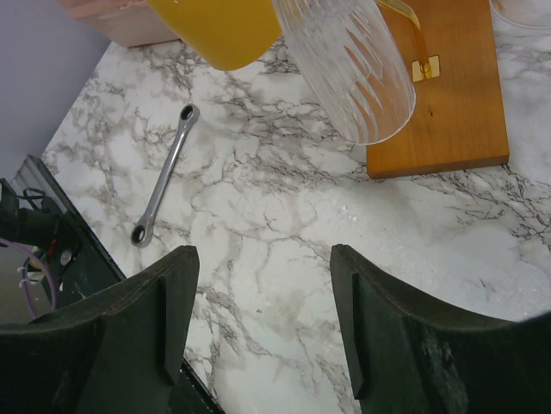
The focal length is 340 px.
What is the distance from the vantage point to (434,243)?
305mm

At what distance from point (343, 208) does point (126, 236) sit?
1.159 ft

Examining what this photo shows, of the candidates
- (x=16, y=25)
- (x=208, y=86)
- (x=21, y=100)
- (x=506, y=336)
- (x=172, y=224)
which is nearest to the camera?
(x=506, y=336)

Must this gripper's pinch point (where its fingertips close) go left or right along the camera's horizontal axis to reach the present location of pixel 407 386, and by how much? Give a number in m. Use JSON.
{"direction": "right", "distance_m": 0.032}

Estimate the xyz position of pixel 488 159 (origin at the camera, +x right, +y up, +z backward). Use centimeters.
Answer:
(18.1, 4.2, -28.7)

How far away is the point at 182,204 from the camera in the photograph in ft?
1.587

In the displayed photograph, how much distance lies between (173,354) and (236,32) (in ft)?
0.623

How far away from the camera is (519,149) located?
11.50 inches

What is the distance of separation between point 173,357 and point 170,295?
2.2 cm

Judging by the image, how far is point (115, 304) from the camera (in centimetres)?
8.3

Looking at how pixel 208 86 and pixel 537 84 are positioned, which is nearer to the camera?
pixel 537 84

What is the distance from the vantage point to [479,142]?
0.291m

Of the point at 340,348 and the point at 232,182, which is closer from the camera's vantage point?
the point at 340,348

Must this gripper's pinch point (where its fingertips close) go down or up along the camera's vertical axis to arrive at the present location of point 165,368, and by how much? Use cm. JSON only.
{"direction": "down", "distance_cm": 3.1}

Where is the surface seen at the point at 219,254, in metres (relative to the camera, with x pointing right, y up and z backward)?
(-0.074, -0.058, -0.425)

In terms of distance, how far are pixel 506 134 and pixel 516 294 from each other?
5.17 inches

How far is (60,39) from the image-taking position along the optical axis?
2.411ft

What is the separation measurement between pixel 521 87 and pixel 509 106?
0.067 ft

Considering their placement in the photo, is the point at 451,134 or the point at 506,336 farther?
the point at 451,134

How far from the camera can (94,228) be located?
1.900ft

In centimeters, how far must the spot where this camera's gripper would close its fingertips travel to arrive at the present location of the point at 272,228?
24.8

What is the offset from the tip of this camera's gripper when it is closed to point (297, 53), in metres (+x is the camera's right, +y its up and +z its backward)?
(0.016, 0.096, -0.017)

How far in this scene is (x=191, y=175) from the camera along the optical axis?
0.493 m

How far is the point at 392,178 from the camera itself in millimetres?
341

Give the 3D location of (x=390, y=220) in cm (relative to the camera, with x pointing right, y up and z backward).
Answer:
(11.0, -1.1, -33.1)

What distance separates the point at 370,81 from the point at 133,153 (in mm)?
508

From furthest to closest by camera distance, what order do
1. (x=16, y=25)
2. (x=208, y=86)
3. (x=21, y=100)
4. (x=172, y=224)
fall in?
1. (x=21, y=100)
2. (x=16, y=25)
3. (x=208, y=86)
4. (x=172, y=224)
